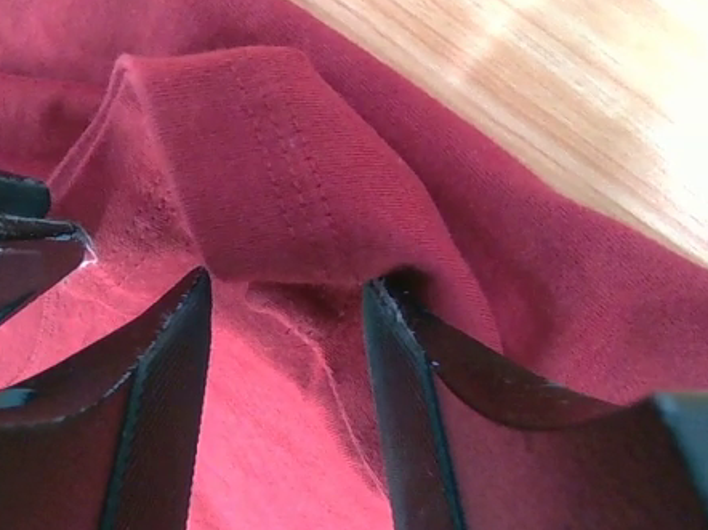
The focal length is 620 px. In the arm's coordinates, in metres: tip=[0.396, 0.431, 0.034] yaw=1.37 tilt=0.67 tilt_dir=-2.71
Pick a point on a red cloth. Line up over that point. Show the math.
Red cloth: pixel (40, 32)
Where the gripper would land: (289, 280)
Error right in the image ~ -0.079 m
Error up in the image ~ 0.055 m
Image right, in the arm's axes = (cos(yaw), sin(yaw)) = (cos(1.37), sin(1.37)) = (0.199, 0.980)
Image up, in the arm's axes = (-sin(yaw), cos(yaw)) = (-0.980, 0.199)
Move = error right * image right + error up * image up = -0.079 * (0.199, 0.980) + 0.055 * (-0.980, 0.199) = (-0.070, -0.066) m
Target = tip + move = (0.396, 0.431) + (-0.070, -0.066) = (0.326, 0.365) m
Length of the move = sqrt((-0.070)**2 + (-0.066)**2) = 0.096 m
Already lined up (within 0.02 m)? 0.096 >= 0.02, so no
